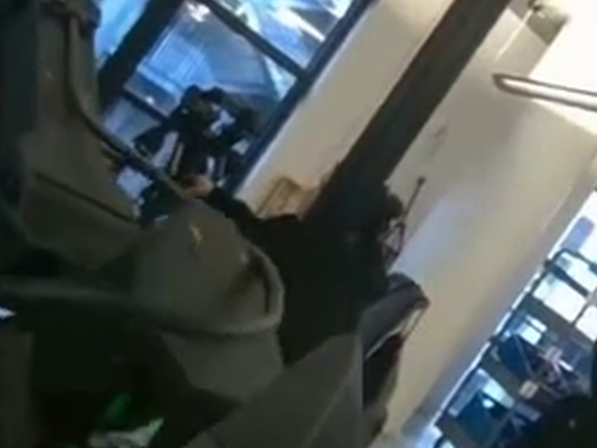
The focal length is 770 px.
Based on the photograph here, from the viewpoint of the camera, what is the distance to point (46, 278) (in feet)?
1.03

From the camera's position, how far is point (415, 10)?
15.313 ft

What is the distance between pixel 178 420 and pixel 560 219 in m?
4.75

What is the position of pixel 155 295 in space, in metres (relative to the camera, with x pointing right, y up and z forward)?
(-0.046, -0.024, 0.264)

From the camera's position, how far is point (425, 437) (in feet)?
15.75

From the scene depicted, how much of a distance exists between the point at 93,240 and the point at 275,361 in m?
0.11

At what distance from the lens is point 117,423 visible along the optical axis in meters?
0.28

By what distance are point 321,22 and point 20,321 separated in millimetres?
4545

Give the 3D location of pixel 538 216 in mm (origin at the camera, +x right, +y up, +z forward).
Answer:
(1519, 45, 4689)

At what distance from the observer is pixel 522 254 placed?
4.70 m

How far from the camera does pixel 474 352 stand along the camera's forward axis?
4734 millimetres

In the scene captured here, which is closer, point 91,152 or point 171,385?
point 171,385

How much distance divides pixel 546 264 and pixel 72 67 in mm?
4703

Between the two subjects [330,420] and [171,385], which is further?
[171,385]

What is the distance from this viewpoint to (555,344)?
4772 millimetres

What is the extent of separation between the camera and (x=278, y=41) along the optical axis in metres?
4.63

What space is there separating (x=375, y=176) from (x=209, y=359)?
46.1 cm

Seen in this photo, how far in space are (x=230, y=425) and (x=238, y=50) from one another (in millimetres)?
4657

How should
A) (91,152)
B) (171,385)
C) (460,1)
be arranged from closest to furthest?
1. (171,385)
2. (91,152)
3. (460,1)

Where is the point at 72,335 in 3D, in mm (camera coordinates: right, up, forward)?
(-78, -39, 283)

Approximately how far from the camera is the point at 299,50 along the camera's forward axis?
4.67 meters

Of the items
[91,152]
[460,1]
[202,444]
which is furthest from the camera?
[460,1]
